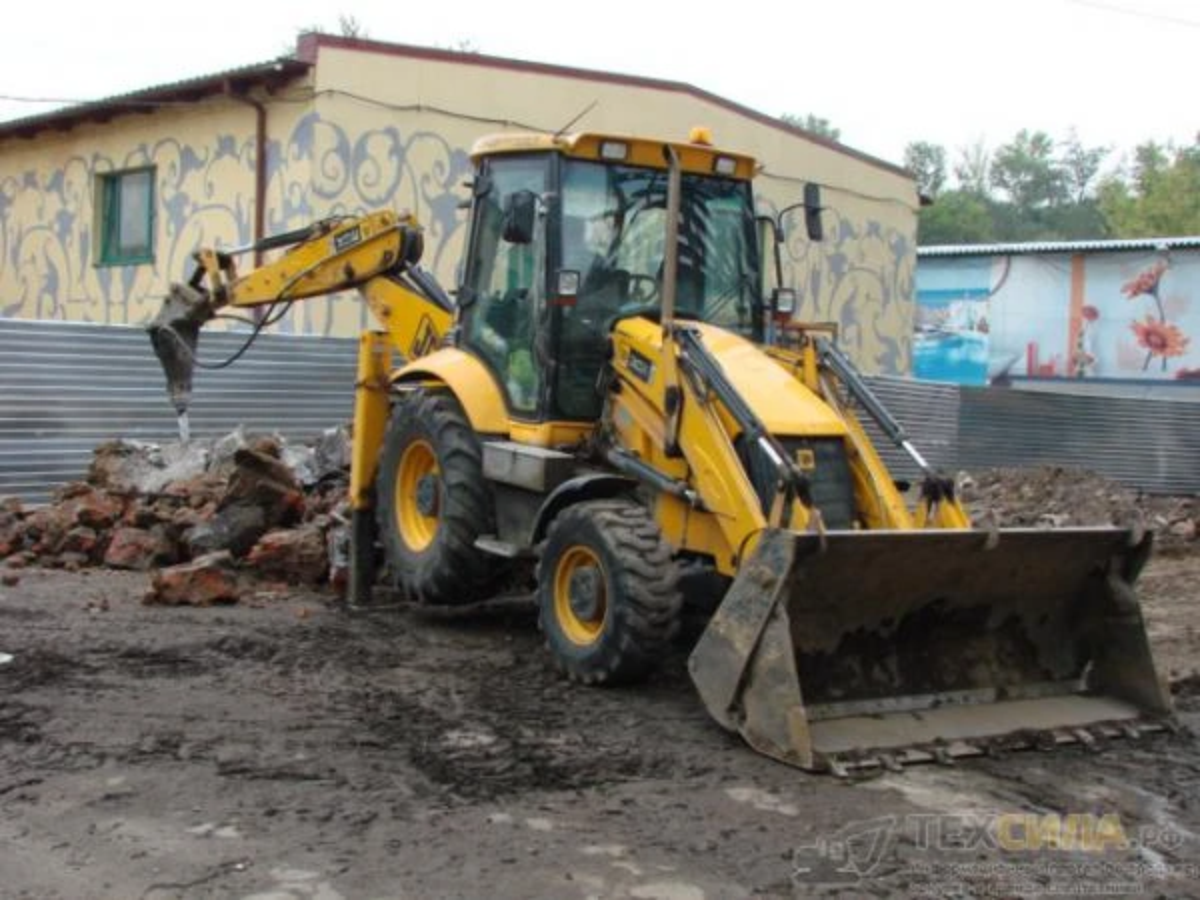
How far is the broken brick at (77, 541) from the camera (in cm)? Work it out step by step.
Edges: (61, 541), (100, 541)
Actual size ~ 29.9 cm
Size in pixels = 100 - 61 = 39 px
Focal length ~ 1370 px
Distance from the camera = focal length * actual size / size in pixels = 1370 * 29.9 / 39 = 1050.3 cm
